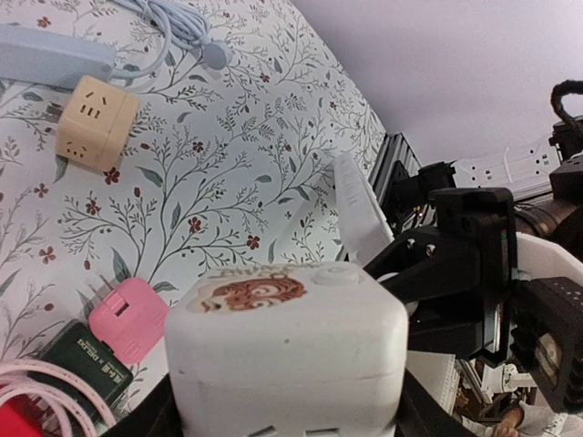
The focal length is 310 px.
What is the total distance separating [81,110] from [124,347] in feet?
0.617

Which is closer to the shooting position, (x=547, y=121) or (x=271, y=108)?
(x=271, y=108)

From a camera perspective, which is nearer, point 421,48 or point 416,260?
point 416,260

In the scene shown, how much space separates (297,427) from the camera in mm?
61

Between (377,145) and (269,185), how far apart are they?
343 millimetres

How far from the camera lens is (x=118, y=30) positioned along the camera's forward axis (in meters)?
0.282

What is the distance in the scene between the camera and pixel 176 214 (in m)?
0.291

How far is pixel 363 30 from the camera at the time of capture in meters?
0.594

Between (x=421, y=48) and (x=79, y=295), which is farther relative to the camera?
(x=421, y=48)

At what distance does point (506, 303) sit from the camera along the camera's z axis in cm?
13.0

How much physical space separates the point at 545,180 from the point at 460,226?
15.59 inches

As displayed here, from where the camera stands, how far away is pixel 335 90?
570 mm

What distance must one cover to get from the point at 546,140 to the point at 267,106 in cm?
42.9

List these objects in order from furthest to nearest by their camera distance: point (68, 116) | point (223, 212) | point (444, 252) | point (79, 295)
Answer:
point (223, 212) → point (79, 295) → point (68, 116) → point (444, 252)

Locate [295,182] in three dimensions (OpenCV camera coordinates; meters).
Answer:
(0.009, -0.043, 0.422)

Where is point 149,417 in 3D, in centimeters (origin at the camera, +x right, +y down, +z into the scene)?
(-3.2, 4.7, 5.7)

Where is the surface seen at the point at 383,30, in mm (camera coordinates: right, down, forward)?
(208, -401, 577)

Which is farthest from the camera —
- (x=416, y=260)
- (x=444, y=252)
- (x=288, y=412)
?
(x=416, y=260)

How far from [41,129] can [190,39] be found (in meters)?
0.219

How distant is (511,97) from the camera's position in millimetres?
563

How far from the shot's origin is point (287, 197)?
1.325 ft

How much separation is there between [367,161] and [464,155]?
355mm

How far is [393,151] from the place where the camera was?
26.85 inches
